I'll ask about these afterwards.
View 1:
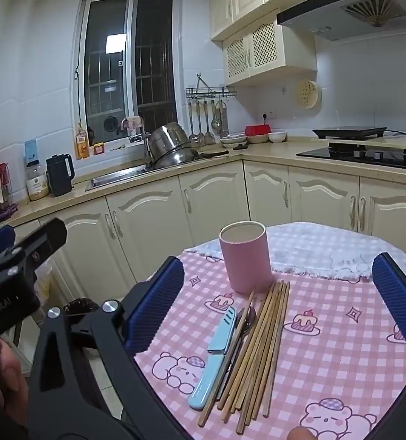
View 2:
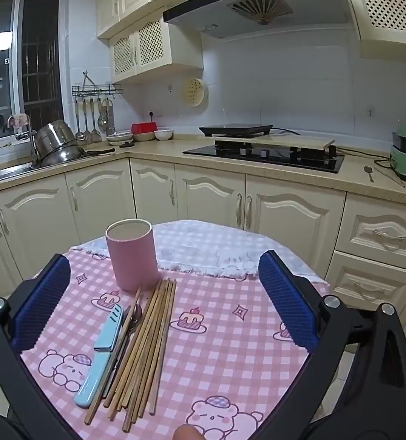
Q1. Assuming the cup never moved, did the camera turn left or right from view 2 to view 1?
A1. Left.

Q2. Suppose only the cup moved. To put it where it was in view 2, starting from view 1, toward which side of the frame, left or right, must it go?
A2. Left.

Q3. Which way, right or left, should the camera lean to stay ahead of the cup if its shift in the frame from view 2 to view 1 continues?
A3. Right.

